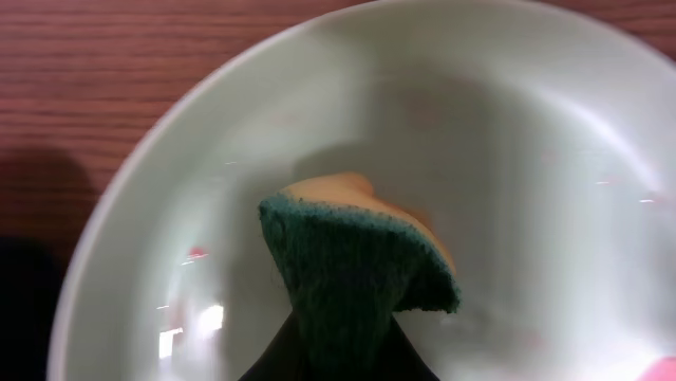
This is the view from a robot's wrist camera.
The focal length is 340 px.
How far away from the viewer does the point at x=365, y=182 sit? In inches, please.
I'd estimate 5.0 in.
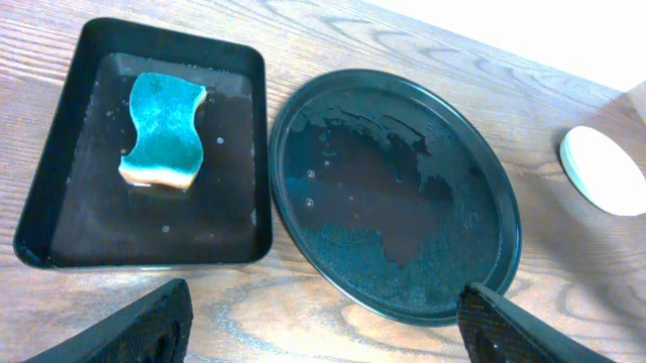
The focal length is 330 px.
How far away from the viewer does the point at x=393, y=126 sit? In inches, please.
I'd estimate 18.9 in.
